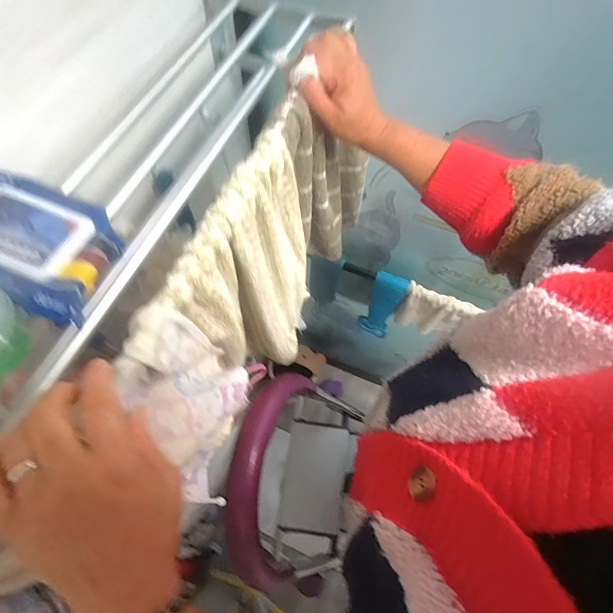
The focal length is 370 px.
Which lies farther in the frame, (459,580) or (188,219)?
(188,219)

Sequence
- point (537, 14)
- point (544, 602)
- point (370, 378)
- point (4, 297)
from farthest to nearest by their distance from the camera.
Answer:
1. point (370, 378)
2. point (537, 14)
3. point (4, 297)
4. point (544, 602)

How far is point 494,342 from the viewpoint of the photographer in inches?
11.10

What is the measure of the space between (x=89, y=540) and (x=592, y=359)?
0.307 meters

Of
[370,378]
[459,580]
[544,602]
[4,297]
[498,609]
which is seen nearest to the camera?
[544,602]

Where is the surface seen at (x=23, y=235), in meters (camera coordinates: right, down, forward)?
(-0.208, -0.052, 0.273)

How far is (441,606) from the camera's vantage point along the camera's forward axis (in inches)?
8.26

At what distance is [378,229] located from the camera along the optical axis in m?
0.879

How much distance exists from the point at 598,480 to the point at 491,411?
0.222 ft

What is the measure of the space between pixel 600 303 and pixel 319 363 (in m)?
1.589

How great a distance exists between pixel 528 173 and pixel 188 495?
0.486 meters

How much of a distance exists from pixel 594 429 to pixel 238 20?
2.309 feet

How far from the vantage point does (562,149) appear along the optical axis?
56.3 centimetres

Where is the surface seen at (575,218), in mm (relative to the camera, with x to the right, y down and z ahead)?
(223, -73, 307)

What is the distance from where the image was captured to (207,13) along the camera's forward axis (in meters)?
0.501

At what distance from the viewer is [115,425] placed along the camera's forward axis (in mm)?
217

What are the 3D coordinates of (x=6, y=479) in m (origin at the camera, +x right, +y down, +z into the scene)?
(-0.162, 0.093, 0.200)

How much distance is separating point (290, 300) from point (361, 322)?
0.728 meters

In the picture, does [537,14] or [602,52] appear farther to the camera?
[602,52]

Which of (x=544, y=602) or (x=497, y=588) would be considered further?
(x=497, y=588)

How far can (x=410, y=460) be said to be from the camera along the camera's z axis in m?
0.282

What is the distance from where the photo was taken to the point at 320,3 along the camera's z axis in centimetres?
49.5

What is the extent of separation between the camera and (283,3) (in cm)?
53.4
